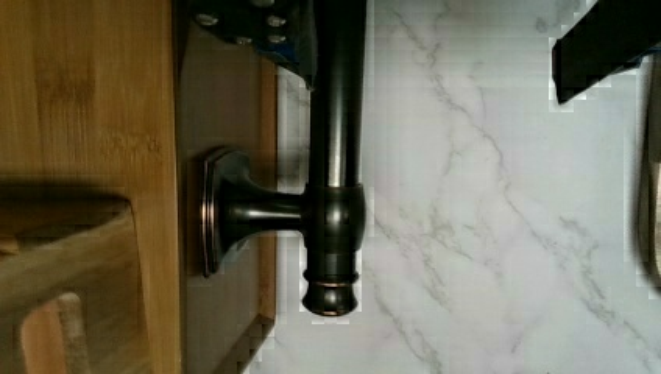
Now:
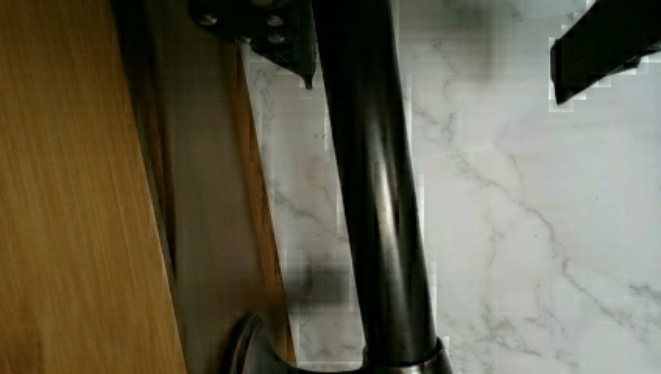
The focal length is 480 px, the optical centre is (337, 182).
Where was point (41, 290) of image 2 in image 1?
[100, 48]
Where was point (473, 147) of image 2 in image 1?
[450, 75]
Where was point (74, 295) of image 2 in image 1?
[117, 55]
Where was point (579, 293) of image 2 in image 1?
[514, 214]
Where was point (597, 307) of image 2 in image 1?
[527, 229]
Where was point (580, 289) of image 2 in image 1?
[516, 211]
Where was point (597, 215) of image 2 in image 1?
[543, 152]
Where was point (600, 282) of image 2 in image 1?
[534, 209]
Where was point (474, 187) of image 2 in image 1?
[444, 109]
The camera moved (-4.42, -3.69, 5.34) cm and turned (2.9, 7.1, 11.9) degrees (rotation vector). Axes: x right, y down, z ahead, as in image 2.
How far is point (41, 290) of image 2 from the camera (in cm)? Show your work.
Same point in image 1: (100, 48)
Lens distortion: small
Corrected for the turn = (100, 48) rotated by (-2.9, -7.1, -11.9) degrees = (2, 126)
Shift in y = 126 - 290 = -164 px
Pixels from centre = 126 - 182 = -56 px
Depth = (focal length * move down - pixels from centre * move ahead) / shift = (480 * (-3.69) - (-56) * 5.34) / (-164) = (-1771.2 - (-299.04)) / (-164) = -1472.16 / (-164) = 9.0 cm
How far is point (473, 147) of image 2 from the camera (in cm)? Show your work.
Same point in image 1: (450, 75)
Lens distortion: small
Corrected for the turn = (450, 75) rotated by (-2.9, -7.1, -11.9) degrees = (367, 88)
Shift in x = 367 - 473 = -106 px
Pixels from centre = 367 - 337 = 30 px
Depth = (focal length * move right - pixels from centre * move ahead) / shift = (480 * (-4.42) - 30 * 5.34) / (-106) = (-2121.6 - 160.2) / (-106) = -2281.8 / (-106) = 21.5 cm
